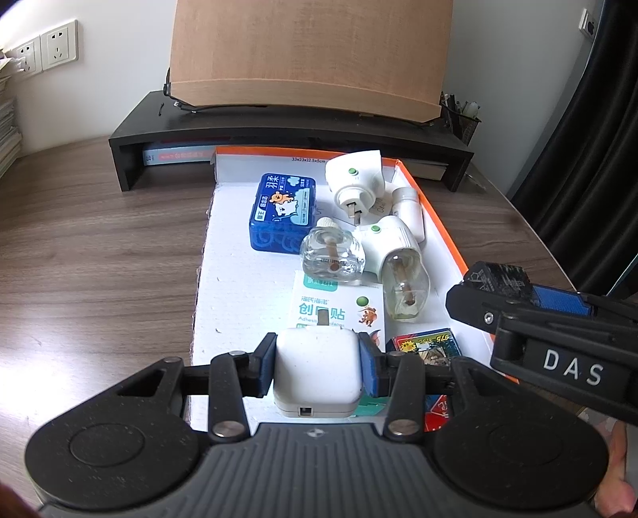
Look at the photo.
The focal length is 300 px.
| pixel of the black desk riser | (278, 132) |
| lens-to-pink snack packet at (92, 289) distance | No pink snack packet in view. |
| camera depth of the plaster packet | 206 millimetres. |
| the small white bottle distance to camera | 291 millimetres. |
